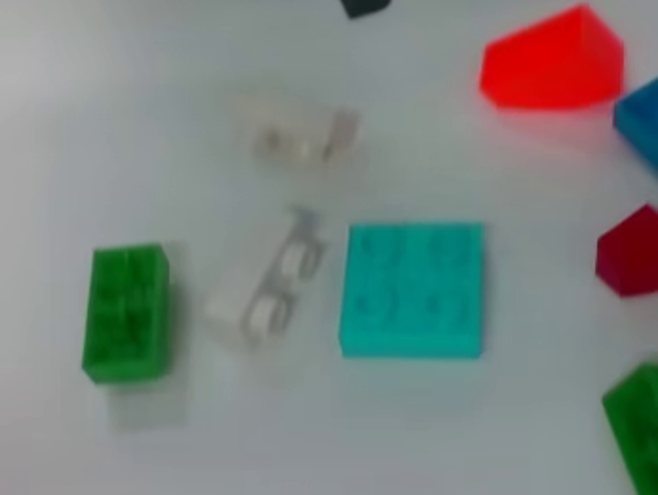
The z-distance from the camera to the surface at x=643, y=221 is 0.258 m.
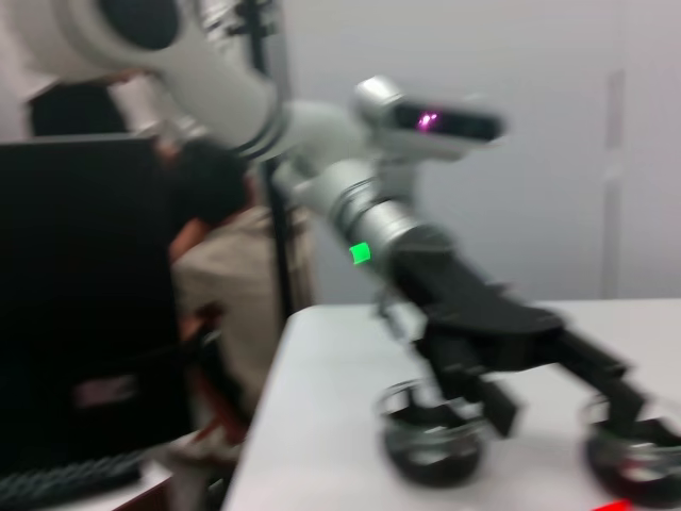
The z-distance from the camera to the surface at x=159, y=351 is 0.685 m.
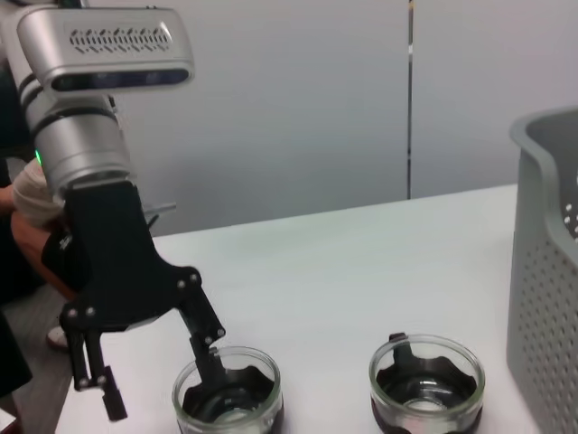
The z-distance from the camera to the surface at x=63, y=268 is 1.490 m.
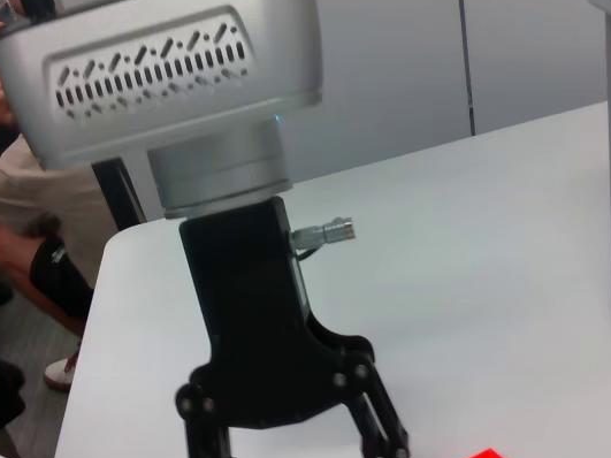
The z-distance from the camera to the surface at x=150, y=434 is 0.435 m.
